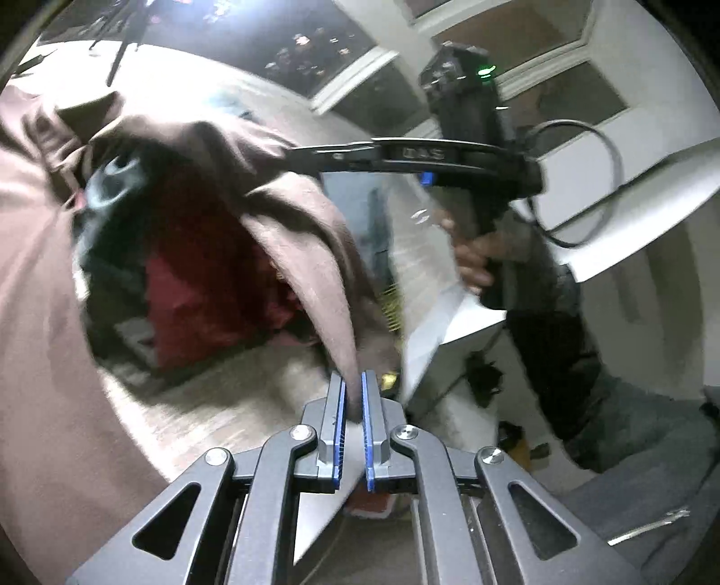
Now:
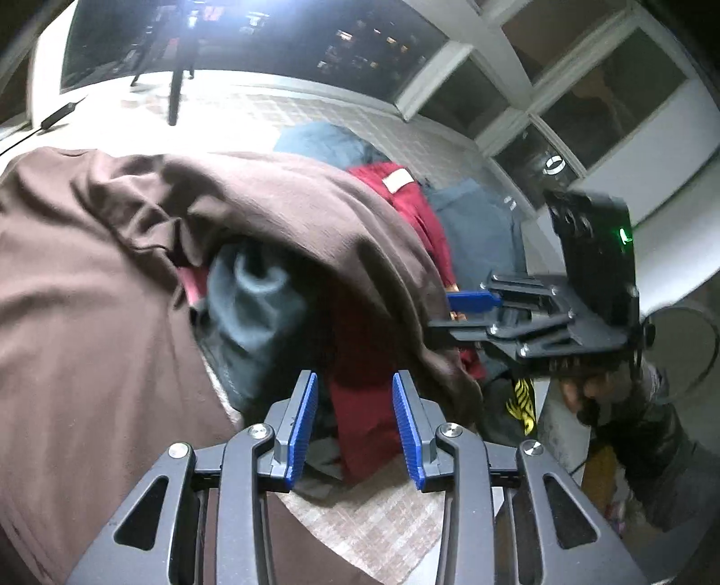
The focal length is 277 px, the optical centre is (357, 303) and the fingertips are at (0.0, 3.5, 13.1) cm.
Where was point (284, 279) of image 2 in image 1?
[137, 161]
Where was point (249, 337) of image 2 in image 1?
[101, 204]
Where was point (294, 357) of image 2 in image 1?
[131, 216]
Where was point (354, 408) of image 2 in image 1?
[167, 281]
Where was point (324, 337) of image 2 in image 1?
[157, 205]
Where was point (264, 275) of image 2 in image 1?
[126, 164]
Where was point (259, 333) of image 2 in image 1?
[109, 200]
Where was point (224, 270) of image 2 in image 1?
[104, 170]
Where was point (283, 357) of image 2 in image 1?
[121, 212]
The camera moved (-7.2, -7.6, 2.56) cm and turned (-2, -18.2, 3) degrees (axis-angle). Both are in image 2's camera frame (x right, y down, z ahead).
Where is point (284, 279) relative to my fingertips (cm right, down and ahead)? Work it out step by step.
Match in image 1: (137, 161)
Lens distortion: too large to triangulate
Depth ≈ 12.7 cm
Right of the camera = (x − centre x) × depth ÷ focal length = (284 − 357) × 12.7 ÷ 277 = -3.3 cm
Down from the camera = (y − centre y) × depth ÷ focal length = (279 − 303) × 12.7 ÷ 277 = -1.1 cm
Offset = (right, down, depth) − fingertips = (-3.3, -1.1, 12.7) − (0.0, 3.5, 13.1) = (-3.3, -4.6, -0.4) cm
Would the fingertips close on that exact spot? no
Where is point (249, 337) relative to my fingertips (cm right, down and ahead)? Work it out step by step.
Match in image 1: (101, 204)
Lens distortion: too large to triangulate
Depth ≈ 12.8 cm
Right of the camera ≈ -5.3 cm
Down from the camera ≈ 1.7 cm
Offset = (right, down, depth) − fingertips = (-5.3, 1.7, 12.8) − (0.0, 3.5, 13.1) = (-5.3, -1.8, -0.3) cm
Would the fingertips close on that exact spot? no
